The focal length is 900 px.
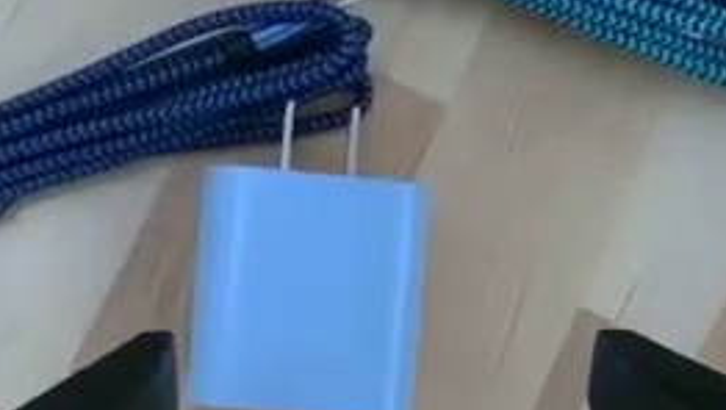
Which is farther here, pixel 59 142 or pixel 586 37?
pixel 586 37

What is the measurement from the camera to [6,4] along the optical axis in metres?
0.18

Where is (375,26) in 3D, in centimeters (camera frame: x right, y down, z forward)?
(0.2, -3.8, 19.1)

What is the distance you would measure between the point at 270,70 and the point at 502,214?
0.189 feet

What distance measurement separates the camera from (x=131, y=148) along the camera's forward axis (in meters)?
0.18

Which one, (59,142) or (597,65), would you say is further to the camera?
(597,65)

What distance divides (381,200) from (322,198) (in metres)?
0.01

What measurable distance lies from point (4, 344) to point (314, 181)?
70 mm

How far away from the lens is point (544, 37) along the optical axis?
19.8cm

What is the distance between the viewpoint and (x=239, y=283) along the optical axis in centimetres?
15.9

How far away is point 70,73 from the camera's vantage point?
0.17 meters

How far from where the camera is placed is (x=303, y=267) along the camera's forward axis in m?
0.16

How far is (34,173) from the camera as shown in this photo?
17.3 centimetres

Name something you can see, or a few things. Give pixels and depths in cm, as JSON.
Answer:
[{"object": "pale-blue charger", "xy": [306, 289], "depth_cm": 16.2}]

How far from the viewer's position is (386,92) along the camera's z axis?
19.1 cm

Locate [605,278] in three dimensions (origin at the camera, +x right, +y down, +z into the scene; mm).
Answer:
(51, 16, 194)
